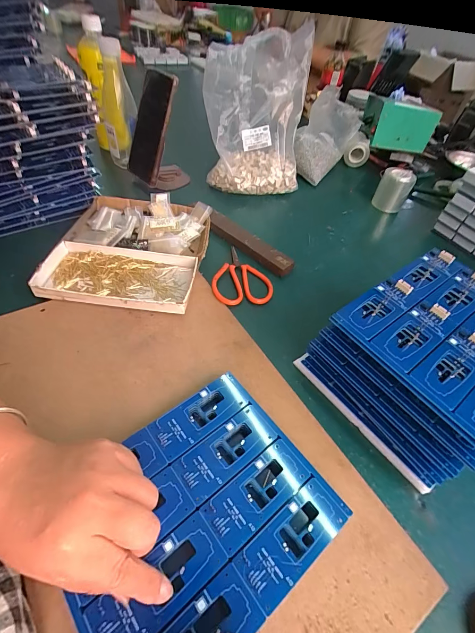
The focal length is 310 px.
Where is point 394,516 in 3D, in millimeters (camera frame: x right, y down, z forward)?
(137, 175, 273)

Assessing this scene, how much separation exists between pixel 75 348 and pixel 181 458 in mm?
179

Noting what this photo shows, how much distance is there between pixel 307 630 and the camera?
22.1 cm

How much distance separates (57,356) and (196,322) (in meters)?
0.158

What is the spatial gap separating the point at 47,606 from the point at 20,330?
0.258 metres

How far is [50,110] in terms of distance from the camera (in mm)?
430

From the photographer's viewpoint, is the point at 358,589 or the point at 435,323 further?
the point at 435,323

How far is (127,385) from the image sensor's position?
0.327m

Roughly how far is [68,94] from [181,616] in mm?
596

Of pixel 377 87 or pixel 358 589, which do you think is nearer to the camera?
pixel 358 589

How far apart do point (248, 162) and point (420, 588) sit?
64.1cm

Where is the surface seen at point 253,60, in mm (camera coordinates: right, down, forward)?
(25, -405, 495)

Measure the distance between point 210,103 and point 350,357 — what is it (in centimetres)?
53.0

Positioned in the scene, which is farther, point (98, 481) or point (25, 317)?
point (25, 317)

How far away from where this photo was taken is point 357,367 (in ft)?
0.986

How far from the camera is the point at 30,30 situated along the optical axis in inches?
19.52

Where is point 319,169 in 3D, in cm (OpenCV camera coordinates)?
(17.2, -30.7, 65.4)

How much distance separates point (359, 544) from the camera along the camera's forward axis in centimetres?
25.5

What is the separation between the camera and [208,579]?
21.9cm

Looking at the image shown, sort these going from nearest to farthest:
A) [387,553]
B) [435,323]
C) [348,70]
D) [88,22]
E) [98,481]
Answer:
[98,481], [387,553], [435,323], [88,22], [348,70]

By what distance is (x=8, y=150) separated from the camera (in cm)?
41.3

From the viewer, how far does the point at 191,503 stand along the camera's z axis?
247mm

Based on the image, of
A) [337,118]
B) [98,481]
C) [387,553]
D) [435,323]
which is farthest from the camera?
[337,118]
